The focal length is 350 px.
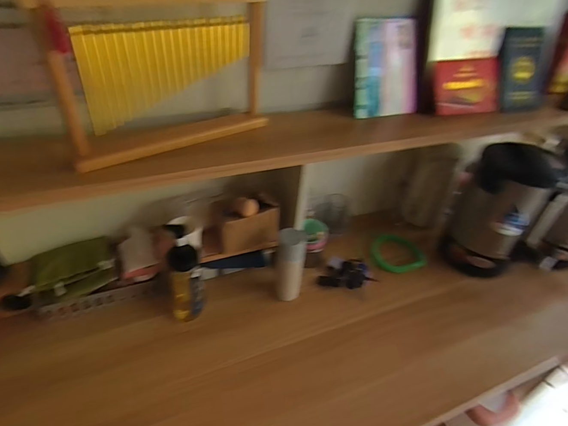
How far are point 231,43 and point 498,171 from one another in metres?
0.685

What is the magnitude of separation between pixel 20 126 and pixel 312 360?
30.68 inches

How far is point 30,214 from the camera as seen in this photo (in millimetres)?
735

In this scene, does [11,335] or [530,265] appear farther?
[530,265]

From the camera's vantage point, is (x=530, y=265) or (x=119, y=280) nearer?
(x=119, y=280)

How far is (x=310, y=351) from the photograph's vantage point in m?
0.850

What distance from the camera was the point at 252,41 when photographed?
68.2 centimetres

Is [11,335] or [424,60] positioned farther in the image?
[424,60]

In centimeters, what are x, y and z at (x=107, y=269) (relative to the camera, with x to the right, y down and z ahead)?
(-38.9, 12.4, 76.5)

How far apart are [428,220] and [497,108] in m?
0.350

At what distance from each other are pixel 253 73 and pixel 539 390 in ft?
4.746

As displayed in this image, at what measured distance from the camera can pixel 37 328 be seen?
2.431 ft

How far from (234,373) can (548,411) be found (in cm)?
116.5

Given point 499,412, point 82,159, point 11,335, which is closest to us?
point 82,159

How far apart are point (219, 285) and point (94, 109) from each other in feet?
1.617

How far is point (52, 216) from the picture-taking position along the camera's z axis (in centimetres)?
76.1

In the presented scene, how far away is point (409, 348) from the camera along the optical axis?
0.811 meters

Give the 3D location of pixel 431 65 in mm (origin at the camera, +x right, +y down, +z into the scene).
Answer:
(354, -355, 832)

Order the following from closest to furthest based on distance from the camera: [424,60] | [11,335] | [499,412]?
1. [11,335]
2. [424,60]
3. [499,412]

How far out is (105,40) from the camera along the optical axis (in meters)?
0.517

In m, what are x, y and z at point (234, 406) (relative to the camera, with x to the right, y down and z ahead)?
(-0.121, 0.468, 0.836)

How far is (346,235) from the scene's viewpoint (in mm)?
1023

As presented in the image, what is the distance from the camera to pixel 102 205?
804 mm
